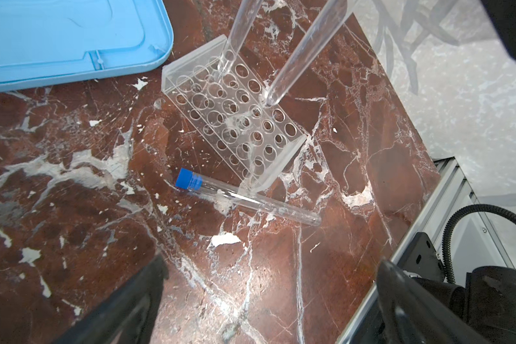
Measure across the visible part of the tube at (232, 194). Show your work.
Physical span ≈ 15.9 cm
Opposite edges: (177, 176), (320, 224)
Span in pixels = √((320 - 177)² + (224 - 176)²) = 151 px
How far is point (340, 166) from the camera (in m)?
0.299
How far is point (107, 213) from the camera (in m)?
0.170
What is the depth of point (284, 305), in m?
0.215
